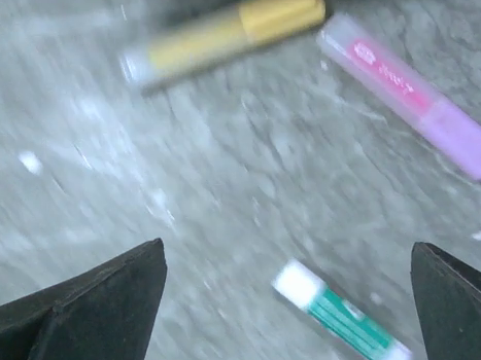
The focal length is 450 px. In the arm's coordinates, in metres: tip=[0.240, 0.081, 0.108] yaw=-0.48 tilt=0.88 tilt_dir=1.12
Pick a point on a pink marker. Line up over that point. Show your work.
Pink marker: pixel (388, 77)
Going straight down, the gripper lands at: (301, 233)
Offset right in the image: about 0.046 m
Offset up in the image: about 0.084 m
Image right, in the arm's axes = (cos(yaw), sin(yaw)) = (cos(-0.48), sin(-0.48)) = (0.887, -0.462)
Image up, in the arm's axes = (-sin(yaw), cos(yaw)) = (0.462, 0.887)
Move = offset right * image right + offset up * image up = 0.046 * (0.887, -0.462) + 0.084 * (0.462, 0.887) = (0.080, 0.053) m
Target = tip + move = (0.240, 0.081) + (0.080, 0.053) = (0.320, 0.134) m
Distance to move = sqrt(0.080^2 + 0.053^2) = 0.096 m
Already lined up (within 0.02 m)? 0.096 >= 0.02, so no
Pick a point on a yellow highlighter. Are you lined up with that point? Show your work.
Yellow highlighter: pixel (285, 10)
Going straight down, the gripper lands at: (301, 233)
Offset right in the image: about -0.008 m
Offset up in the image: about 0.121 m
Image right, in the arm's axes = (cos(yaw), sin(yaw)) = (cos(-0.48), sin(-0.48)) = (0.887, -0.462)
Image up, in the arm's axes = (-sin(yaw), cos(yaw)) = (0.462, 0.887)
Move = offset right * image right + offset up * image up = -0.008 * (0.887, -0.462) + 0.121 * (0.462, 0.887) = (0.049, 0.111) m
Target = tip + move = (0.240, 0.081) + (0.049, 0.111) = (0.289, 0.192) m
Distance to move = sqrt(0.049^2 + 0.111^2) = 0.121 m
Lined up (within 0.02 m)? 0.121 >= 0.02, so no
